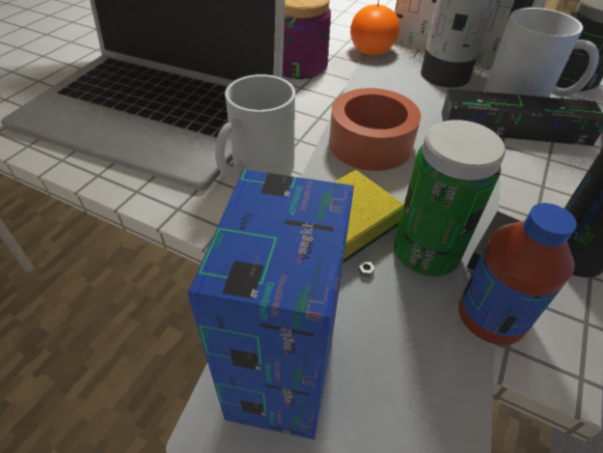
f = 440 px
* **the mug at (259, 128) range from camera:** 0.455 m
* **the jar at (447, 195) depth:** 0.345 m
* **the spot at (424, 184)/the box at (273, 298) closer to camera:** the box at (273, 298)
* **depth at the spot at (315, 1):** 0.612 m
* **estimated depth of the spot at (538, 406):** 0.350 m
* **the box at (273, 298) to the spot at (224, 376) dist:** 0.092 m
